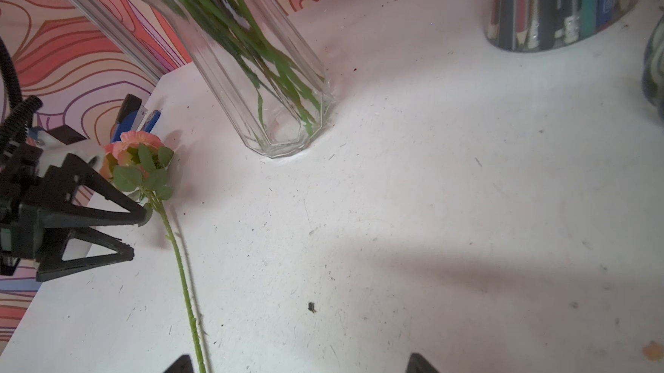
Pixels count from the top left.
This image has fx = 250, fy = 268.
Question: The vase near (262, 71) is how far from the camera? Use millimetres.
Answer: 219 millimeters

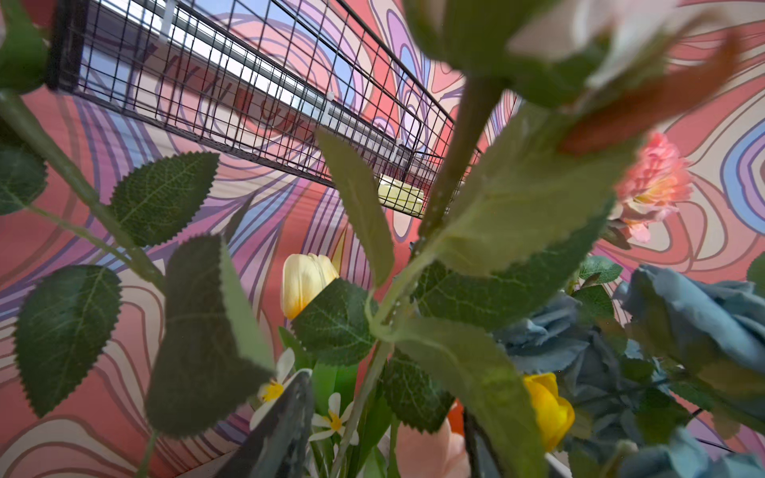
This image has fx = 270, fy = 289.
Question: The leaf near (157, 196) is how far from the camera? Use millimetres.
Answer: 109 millimeters

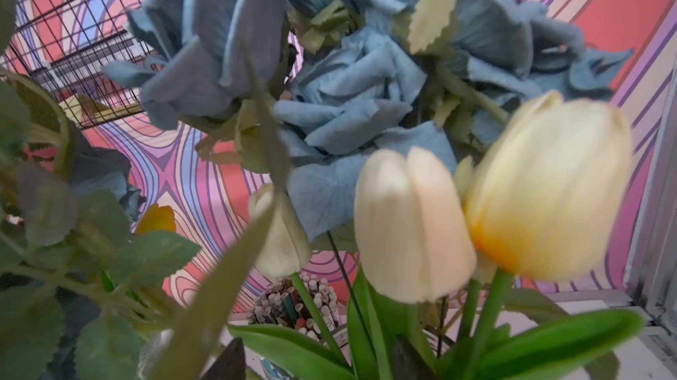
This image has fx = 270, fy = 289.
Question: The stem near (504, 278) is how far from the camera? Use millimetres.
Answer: 81 millimeters

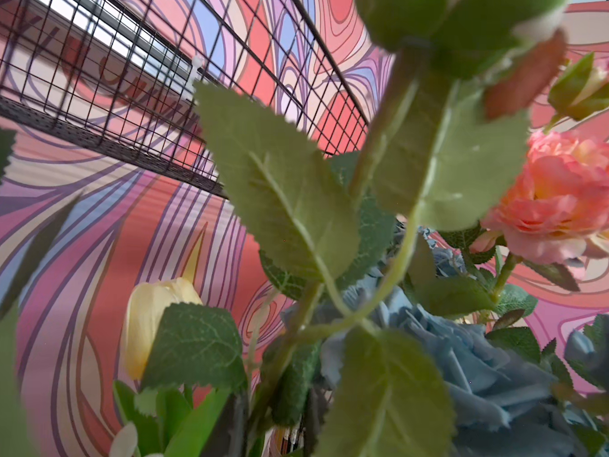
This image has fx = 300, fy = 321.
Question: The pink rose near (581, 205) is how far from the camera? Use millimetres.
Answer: 142 millimeters

